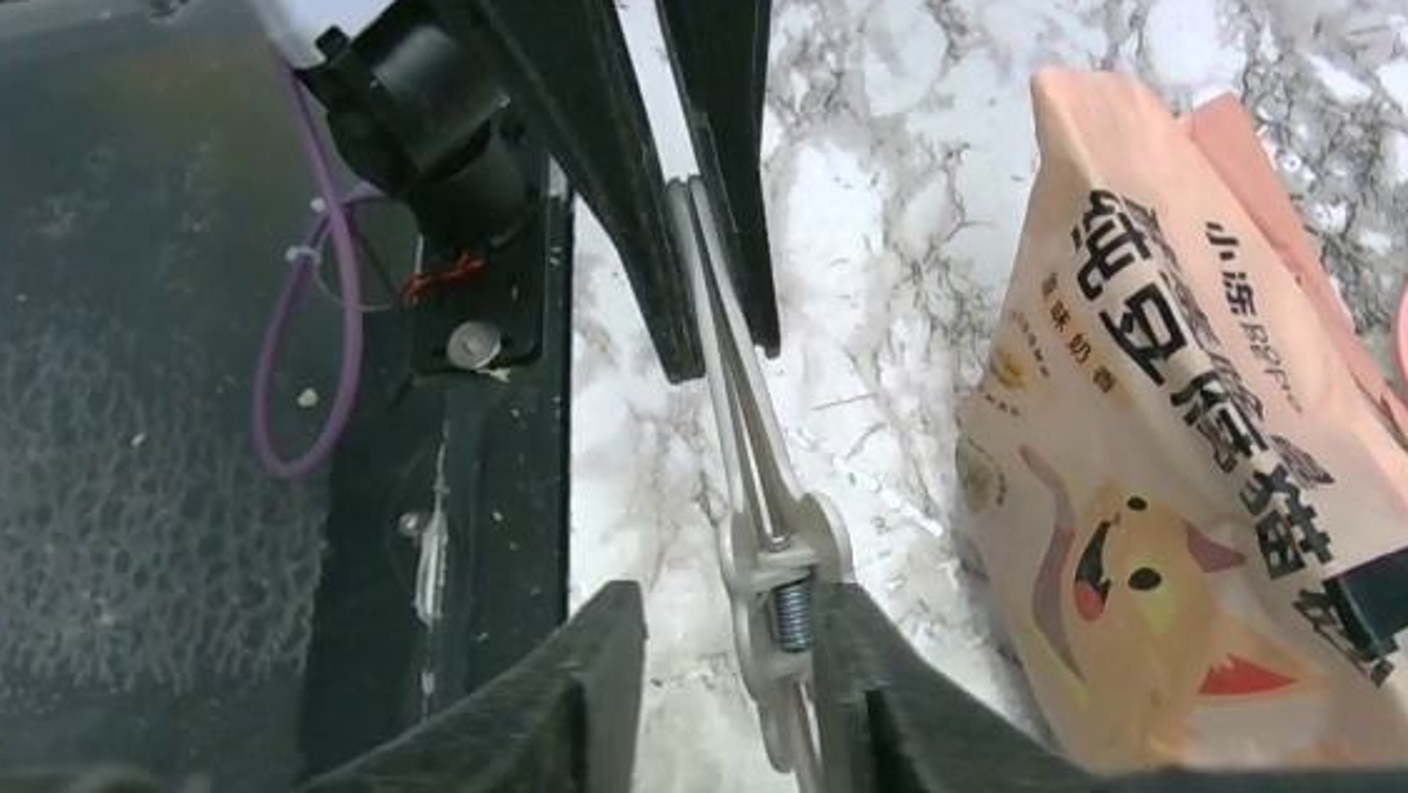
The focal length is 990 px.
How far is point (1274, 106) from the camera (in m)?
0.508
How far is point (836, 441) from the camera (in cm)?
46.9
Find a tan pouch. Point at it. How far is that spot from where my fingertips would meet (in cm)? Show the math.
Where the fingertips would meet: at (729, 598), depth ≈ 14.9 cm
Tan pouch: at (1229, 586), depth ≈ 27.4 cm
Forward = object depth - fingertip depth = 27.4 - 14.9 = 12.5 cm
Right of the fingertips ≈ 13.4 cm
Down from the fingertips ≈ 1.2 cm
Distance = sqrt(forward^2 + right^2 + down^2) = sqrt(12.5^2 + 13.4^2 + 1.2^2) = 18.4 cm
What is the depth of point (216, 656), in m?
0.473
